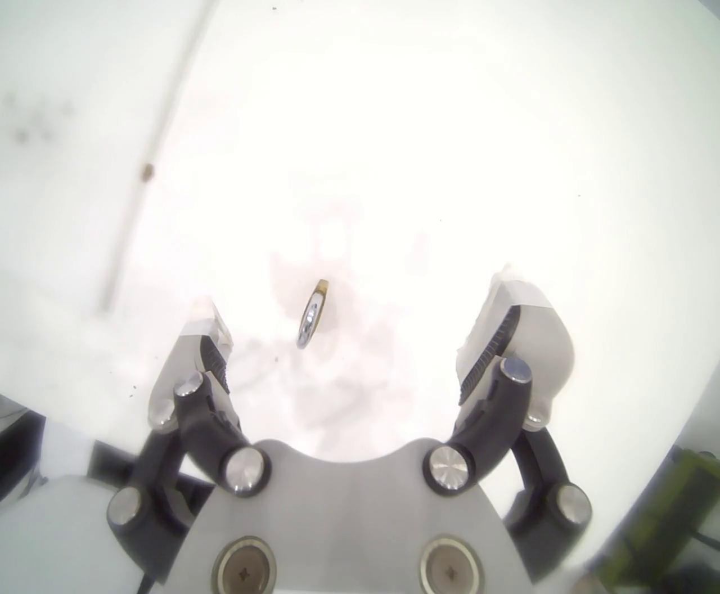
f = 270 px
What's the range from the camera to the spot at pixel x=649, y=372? Roughly 25 centimetres from the viewpoint.
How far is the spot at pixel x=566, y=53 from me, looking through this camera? Roughly 20 centimetres.
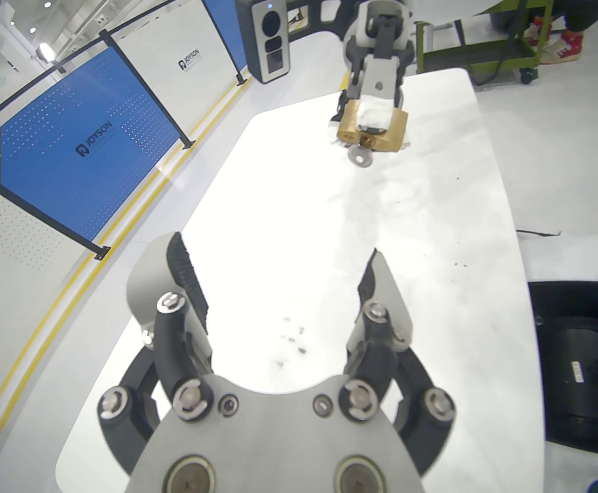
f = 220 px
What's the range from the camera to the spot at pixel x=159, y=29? Roughly 197 centimetres from the viewpoint.
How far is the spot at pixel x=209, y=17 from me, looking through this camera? Roughly 241 centimetres.
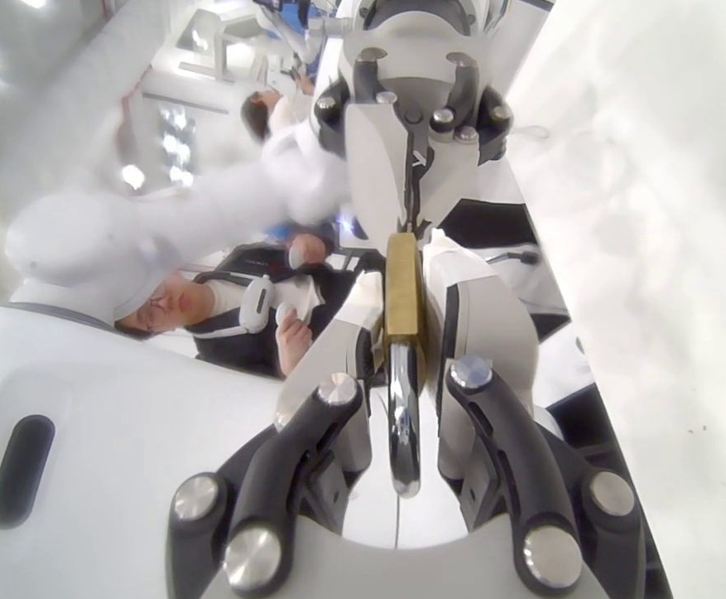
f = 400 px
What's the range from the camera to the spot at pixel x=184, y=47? Roughly 465 centimetres from the viewpoint.
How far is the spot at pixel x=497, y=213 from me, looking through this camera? Roughly 107 centimetres.
